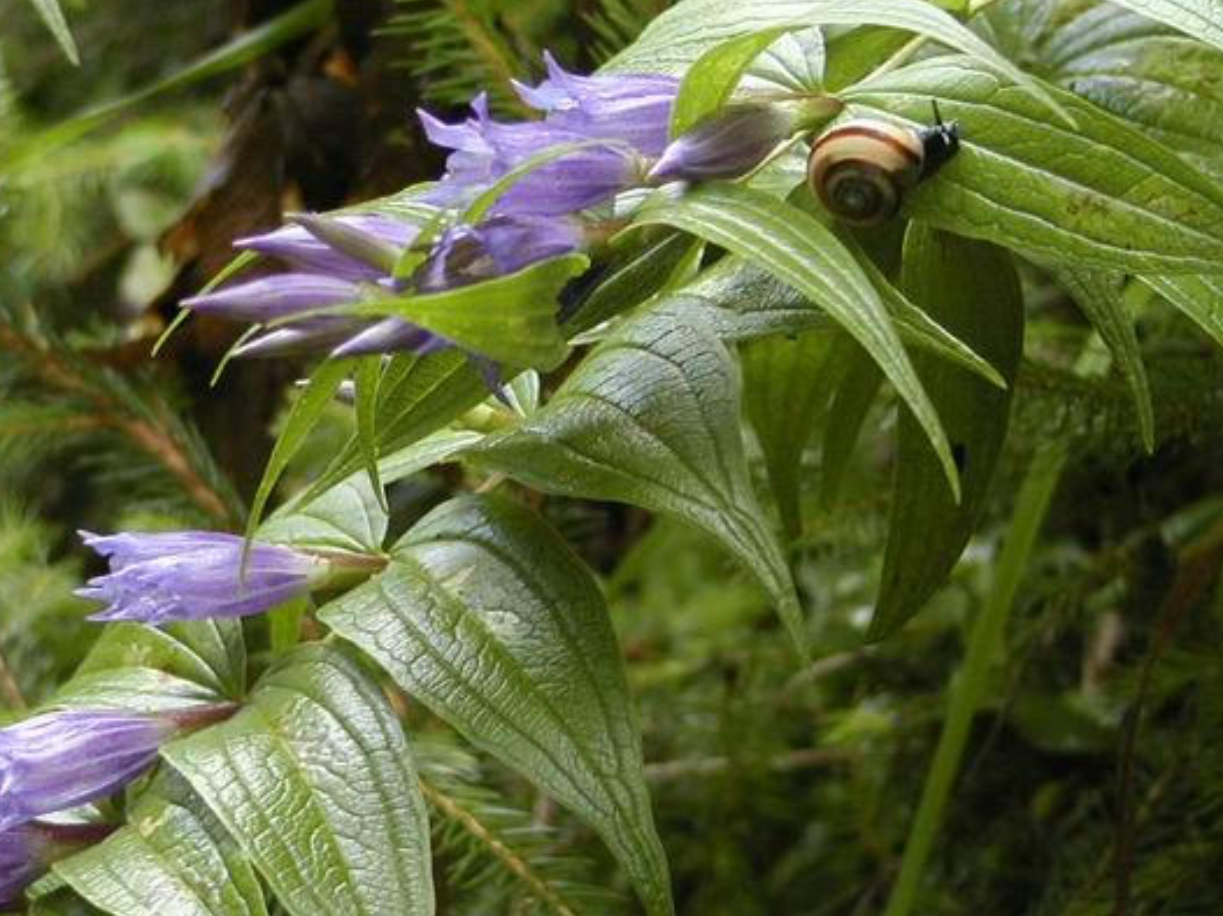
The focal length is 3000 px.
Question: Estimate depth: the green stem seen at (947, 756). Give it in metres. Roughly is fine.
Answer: 0.57

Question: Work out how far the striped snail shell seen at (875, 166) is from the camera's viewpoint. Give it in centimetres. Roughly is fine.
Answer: 40

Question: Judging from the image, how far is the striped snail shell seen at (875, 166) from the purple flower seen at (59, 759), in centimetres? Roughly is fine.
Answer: 14

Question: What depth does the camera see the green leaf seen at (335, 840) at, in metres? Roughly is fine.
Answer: 0.39

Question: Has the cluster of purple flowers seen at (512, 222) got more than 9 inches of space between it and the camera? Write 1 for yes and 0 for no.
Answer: 1

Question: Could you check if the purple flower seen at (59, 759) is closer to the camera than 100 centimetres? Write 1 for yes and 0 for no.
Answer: 1

